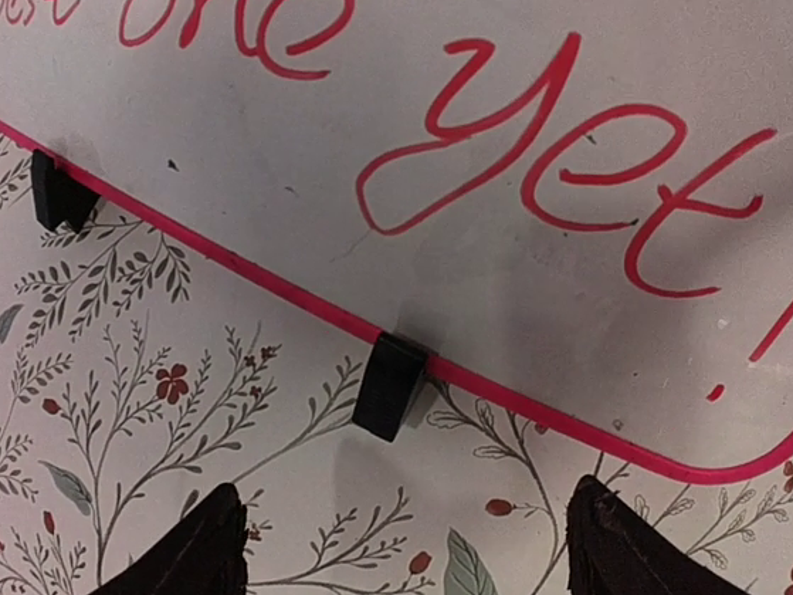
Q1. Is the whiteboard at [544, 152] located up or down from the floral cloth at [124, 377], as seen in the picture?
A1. Up

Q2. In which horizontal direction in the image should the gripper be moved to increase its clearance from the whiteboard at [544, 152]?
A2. Left

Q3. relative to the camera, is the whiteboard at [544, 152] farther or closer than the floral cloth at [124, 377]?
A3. Closer

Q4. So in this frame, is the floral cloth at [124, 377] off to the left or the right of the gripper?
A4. Left

